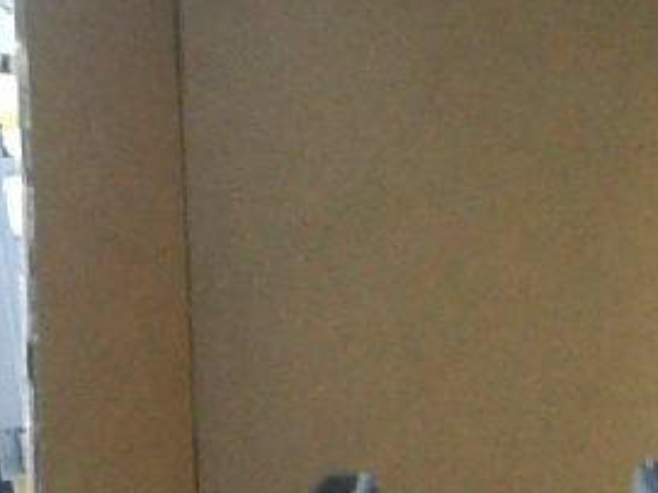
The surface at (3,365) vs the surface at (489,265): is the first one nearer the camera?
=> nope
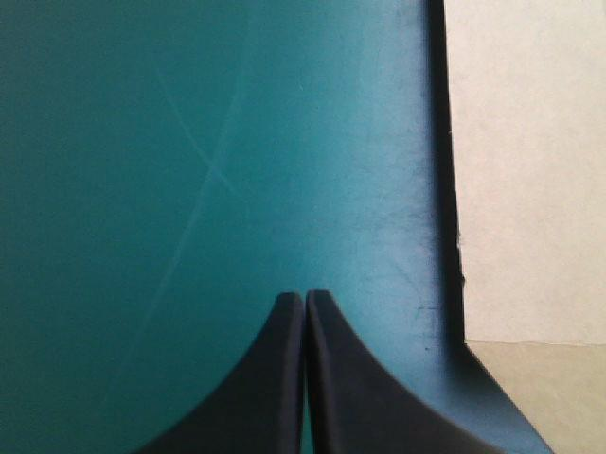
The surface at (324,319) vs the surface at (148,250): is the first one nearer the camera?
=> yep
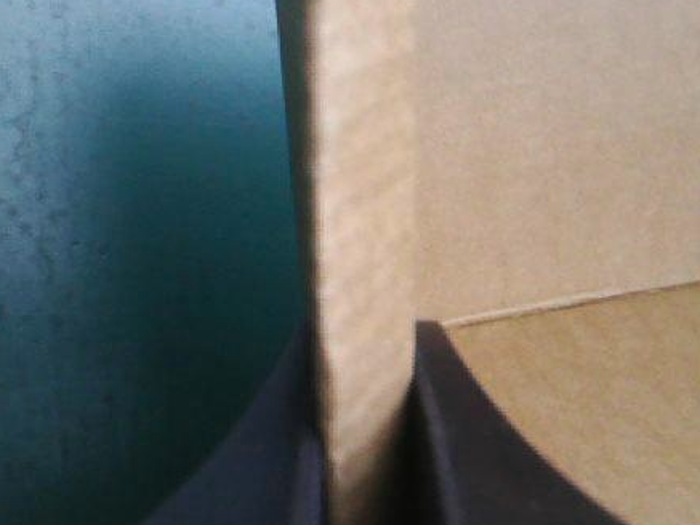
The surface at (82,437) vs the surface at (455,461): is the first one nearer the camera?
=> nope
